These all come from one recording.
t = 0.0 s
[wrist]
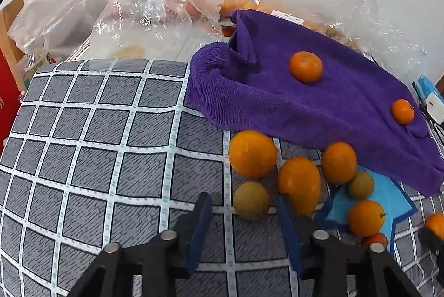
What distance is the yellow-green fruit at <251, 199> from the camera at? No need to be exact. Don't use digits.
twelve centimetres

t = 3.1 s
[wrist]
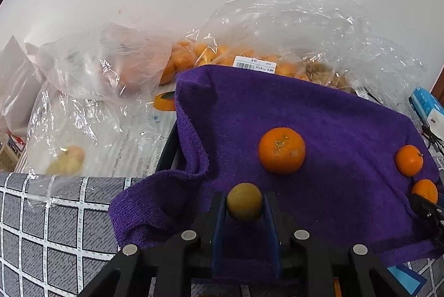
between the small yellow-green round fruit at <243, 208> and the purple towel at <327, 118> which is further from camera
the purple towel

